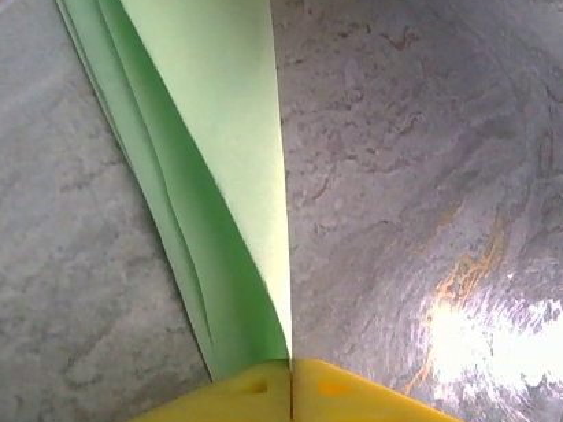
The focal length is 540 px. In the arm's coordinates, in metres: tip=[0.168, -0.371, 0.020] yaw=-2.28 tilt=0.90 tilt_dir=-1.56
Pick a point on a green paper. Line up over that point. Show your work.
Green paper: at (204, 40)
Going straight down, the gripper lands at: (262, 384)
Gap right in the image ≈ -0.016 m
Gap up in the image ≈ 0.060 m
Image right, in the arm's axes = (cos(yaw), sin(yaw)) = (cos(-2.28), sin(-2.28)) = (-0.651, -0.759)
Image up, in the arm's axes = (-sin(yaw), cos(yaw)) = (0.759, -0.651)
Move = gap right × image right + gap up × image up = -0.016 × (-0.651, -0.759) + 0.060 × (0.759, -0.651) = (0.056, -0.027) m
New position = tip + move = (0.168, -0.371) + (0.056, -0.027) = (0.224, -0.398) m
Length of the move = √(0.056² + (-0.027)²) = 0.062 m
Lined up before moving (within 0.02 m)? 0.062 ≥ 0.02, so no
